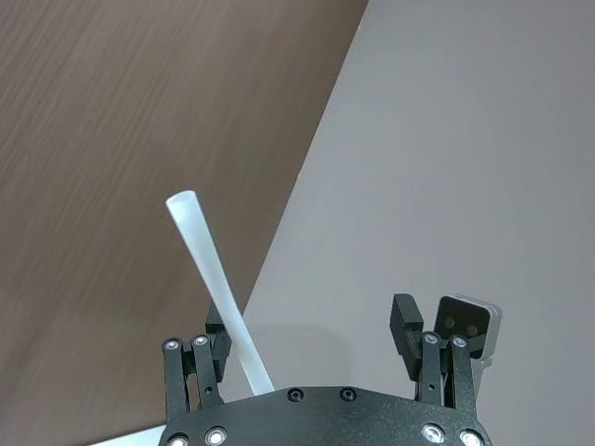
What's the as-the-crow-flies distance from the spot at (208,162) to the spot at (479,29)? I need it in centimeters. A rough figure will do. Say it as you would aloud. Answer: Fifty-eight centimetres.
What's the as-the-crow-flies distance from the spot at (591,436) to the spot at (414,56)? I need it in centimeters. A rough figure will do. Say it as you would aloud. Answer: Seventy-two centimetres.
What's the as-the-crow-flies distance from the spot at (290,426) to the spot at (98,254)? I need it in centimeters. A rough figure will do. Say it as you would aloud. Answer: Forty-five centimetres.
